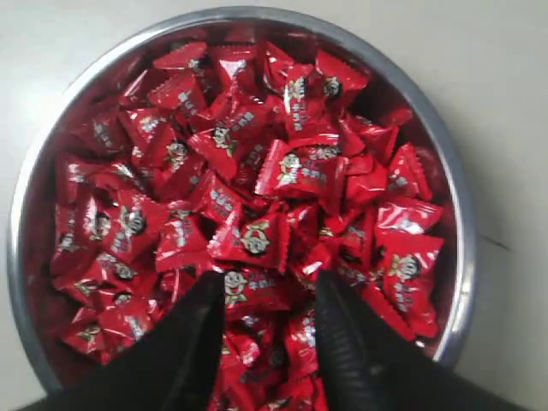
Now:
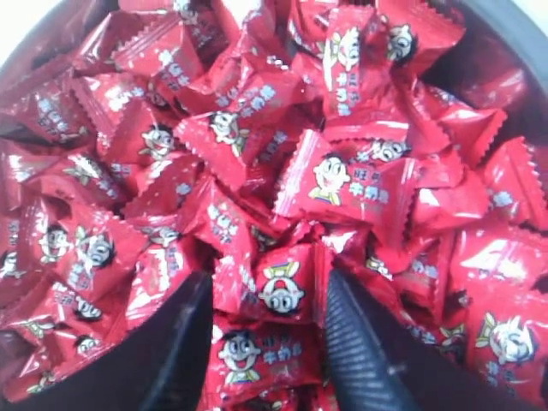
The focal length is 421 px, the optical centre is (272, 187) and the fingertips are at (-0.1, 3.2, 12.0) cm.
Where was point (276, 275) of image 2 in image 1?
[253, 227]
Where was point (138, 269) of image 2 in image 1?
[162, 236]
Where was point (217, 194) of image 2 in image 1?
[216, 182]
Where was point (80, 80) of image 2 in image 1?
[124, 112]
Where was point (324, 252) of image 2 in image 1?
[287, 217]
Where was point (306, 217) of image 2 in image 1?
[276, 194]
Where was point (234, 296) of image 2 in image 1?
[227, 247]
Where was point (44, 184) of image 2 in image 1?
[97, 180]
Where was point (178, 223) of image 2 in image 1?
[189, 204]
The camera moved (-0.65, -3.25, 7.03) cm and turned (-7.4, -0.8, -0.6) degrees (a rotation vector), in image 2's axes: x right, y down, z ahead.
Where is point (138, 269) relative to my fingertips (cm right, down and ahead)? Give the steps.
In image 1: (162, 236)
Lens distortion: small
Corrected for the turn = (162, 236) rotated by (7.4, 0.8, 0.6) degrees = (169, 180)
Parallax in y = 180 − 269 = -89 px
Pixels from centre = 180 − 187 = -7 px
Depth = (focal length × move down − pixels from centre × move ahead) ÷ parallax = (421 × (-3.25) − (-7) × 7.03) ÷ (-89) = (-1368.25 − (-49.21)) ÷ (-89) = -1319.04 ÷ (-89) = 14.8 cm
Right of the camera = (x − centre x) × depth ÷ focal length = (138 − 272) × 14.8 ÷ 421 = -4.7 cm
Down from the camera = (y − centre y) × depth ÷ focal length = (269 − 187) × 14.8 ÷ 421 = 2.9 cm
From the fingertips = (right, down, depth) − fingertips = (-4.7, 2.9, 14.8) − (-0.1, 3.2, 12.0) = (-4.6, -0.3, 2.8) cm
Would the fingertips close on that exact spot? no
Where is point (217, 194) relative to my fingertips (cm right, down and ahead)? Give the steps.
In image 1: (216, 182)
Lens distortion: small
Corrected for the turn = (216, 182) rotated by (7.4, 0.8, 0.6) degrees = (222, 127)
Parallax in y = 127 − 194 = -67 px
Pixels from centre = 127 − 187 = -60 px
Depth = (focal length × move down − pixels from centre × move ahead) ÷ parallax = (421 × (-3.25) − (-60) × 7.03) ÷ (-67) = (-1368.25 − (-421.8)) ÷ (-67) = -946.45 ÷ (-67) = 14.1 cm
Right of the camera = (x − centre x) × depth ÷ focal length = (217 − 272) × 14.1 ÷ 421 = -1.8 cm
Down from the camera = (y − centre y) × depth ÷ focal length = (194 − 187) × 14.1 ÷ 421 = 0.2 cm
From the fingertips = (right, down, depth) − fingertips = (-1.8, 0.2, 14.1) − (-0.1, 3.2, 12.0) = (-1.7, -3.0, 2.1) cm
Would the fingertips close on that exact spot? no
